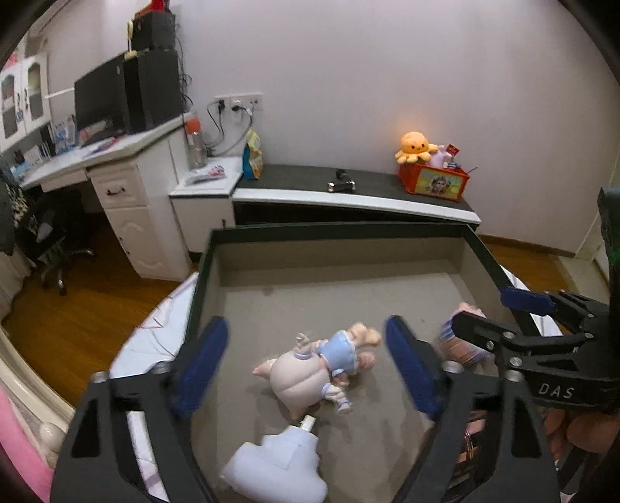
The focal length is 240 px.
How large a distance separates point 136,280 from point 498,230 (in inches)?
96.17

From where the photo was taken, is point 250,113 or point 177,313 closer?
point 177,313

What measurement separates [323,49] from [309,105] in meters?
0.303

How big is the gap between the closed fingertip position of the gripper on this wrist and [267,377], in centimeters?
6.0

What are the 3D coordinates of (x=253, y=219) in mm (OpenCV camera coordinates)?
(-220, -150, 1016)

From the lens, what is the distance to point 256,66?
0.844 metres

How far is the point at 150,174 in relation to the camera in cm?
75.9

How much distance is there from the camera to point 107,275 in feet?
3.545

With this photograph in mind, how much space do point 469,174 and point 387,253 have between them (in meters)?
1.355

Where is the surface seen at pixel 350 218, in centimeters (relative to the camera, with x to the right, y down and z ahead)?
(19.0, -14.9, 96.9)

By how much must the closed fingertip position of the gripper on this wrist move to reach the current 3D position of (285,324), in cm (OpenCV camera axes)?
(-1.6, 2.5, 6.7)

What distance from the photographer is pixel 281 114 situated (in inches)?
40.02

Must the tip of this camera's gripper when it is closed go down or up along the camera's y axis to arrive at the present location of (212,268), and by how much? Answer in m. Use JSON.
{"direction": "up", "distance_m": 0.022}

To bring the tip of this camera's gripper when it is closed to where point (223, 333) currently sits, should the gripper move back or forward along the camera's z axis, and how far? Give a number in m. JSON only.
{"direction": "back", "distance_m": 0.030}

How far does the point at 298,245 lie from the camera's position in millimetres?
222

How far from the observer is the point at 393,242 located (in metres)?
0.232

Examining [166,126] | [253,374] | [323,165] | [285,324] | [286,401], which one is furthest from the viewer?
[323,165]

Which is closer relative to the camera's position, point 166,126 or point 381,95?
point 166,126

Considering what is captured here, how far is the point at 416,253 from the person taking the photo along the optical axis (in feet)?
0.795

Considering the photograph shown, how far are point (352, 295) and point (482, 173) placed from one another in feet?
4.833

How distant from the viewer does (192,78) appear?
0.859m

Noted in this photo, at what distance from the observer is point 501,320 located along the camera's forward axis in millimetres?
170

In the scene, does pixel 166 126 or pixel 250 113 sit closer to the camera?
pixel 166 126

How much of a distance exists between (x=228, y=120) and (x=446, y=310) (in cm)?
121.5

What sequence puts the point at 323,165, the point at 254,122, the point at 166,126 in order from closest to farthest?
the point at 166,126 → the point at 254,122 → the point at 323,165

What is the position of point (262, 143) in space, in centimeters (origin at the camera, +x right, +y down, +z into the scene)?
(-21.6, -56.9, 112.2)

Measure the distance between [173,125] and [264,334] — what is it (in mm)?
1066
